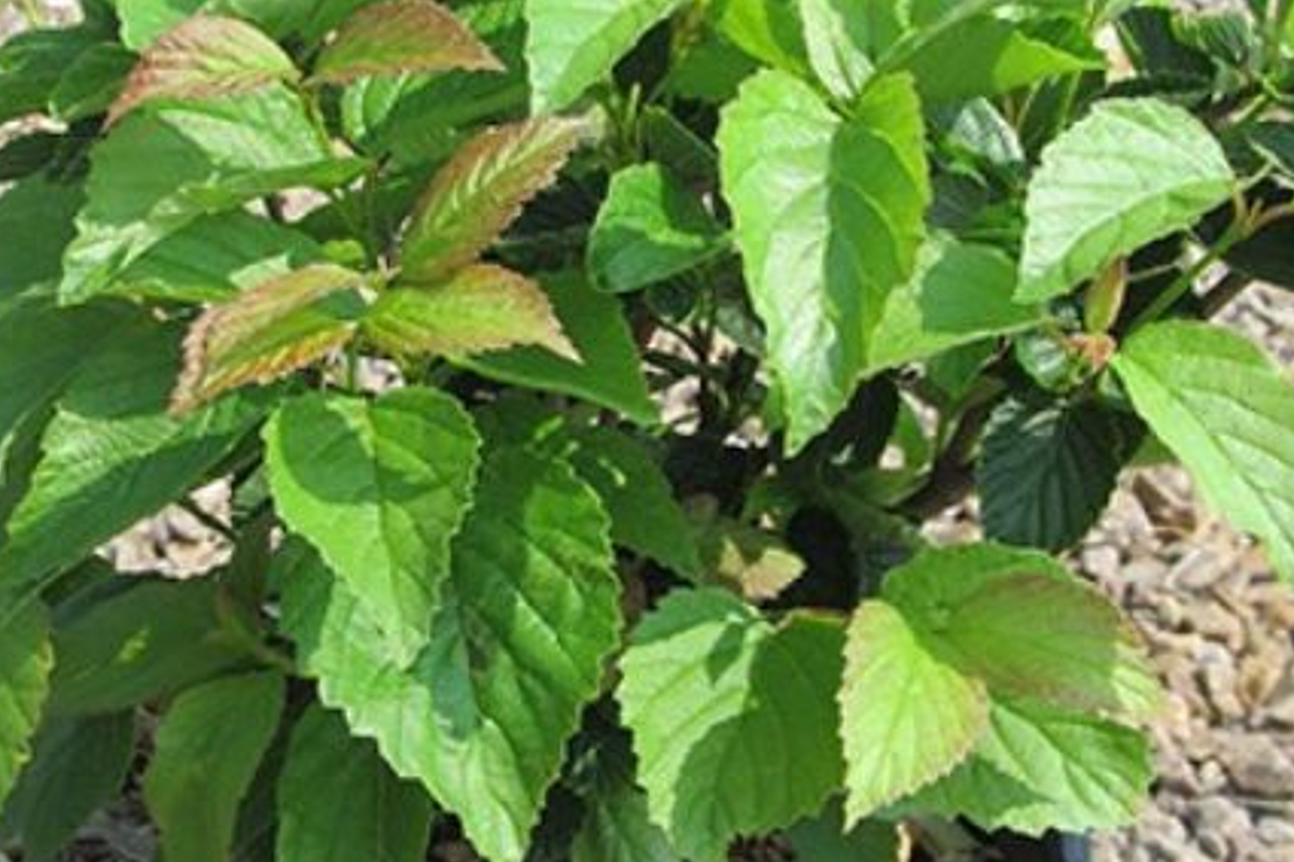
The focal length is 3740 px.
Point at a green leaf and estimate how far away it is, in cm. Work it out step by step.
Pixel: (479, 653)
Endpoints: (427, 790), (558, 461)
Size in pixels = √((558 − 427)² + (790 − 461)²) = 354 px
Real size ≈ 7.2 cm
Distance = focal length × real size ÷ size in pixels = 3740 × 7.2 ÷ 354 = 76.1 cm
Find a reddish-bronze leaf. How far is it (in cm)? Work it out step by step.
Pixel: (467, 315)
Endpoints: (363, 318), (555, 315)
Size in pixels = √((555 − 363)² + (318 − 315)²) = 192 px
Real size ≈ 3.8 cm
Distance = focal length × real size ÷ size in pixels = 3740 × 3.8 ÷ 192 = 74.0 cm
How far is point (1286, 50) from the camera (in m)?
0.806
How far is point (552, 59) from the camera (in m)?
0.744
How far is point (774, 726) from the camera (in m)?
0.792
